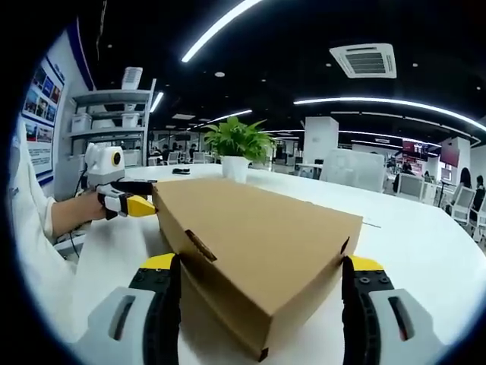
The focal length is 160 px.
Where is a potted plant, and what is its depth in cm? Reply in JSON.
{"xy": [235, 141], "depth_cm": 74.8}
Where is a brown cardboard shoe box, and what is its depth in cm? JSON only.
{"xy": [260, 251], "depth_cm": 8.7}
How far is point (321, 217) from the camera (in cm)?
13.9
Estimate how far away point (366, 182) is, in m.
0.865
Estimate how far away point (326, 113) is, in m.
4.503
